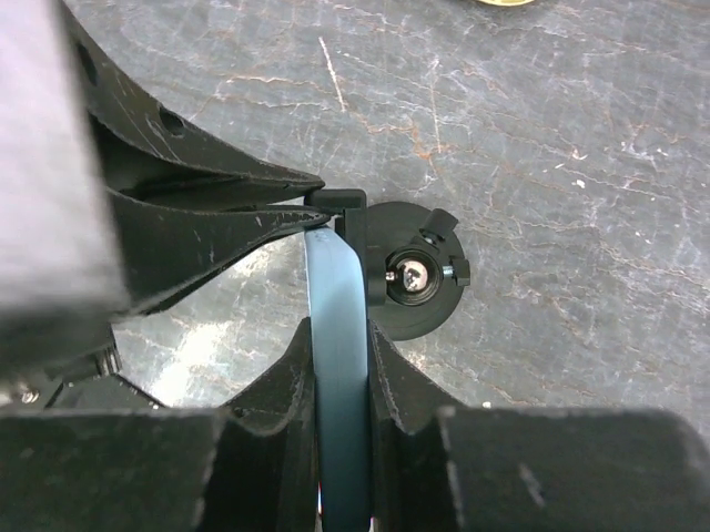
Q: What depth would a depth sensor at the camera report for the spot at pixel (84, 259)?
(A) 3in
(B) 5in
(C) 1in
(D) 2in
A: (A)
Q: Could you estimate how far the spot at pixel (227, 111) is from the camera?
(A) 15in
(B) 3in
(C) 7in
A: (A)
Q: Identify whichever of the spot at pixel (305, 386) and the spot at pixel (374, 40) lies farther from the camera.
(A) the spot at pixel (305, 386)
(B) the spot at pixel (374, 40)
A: (B)
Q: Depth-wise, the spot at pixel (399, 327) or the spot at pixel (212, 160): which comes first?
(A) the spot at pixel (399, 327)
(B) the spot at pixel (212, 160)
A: (B)
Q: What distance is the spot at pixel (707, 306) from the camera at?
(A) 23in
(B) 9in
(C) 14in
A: (C)
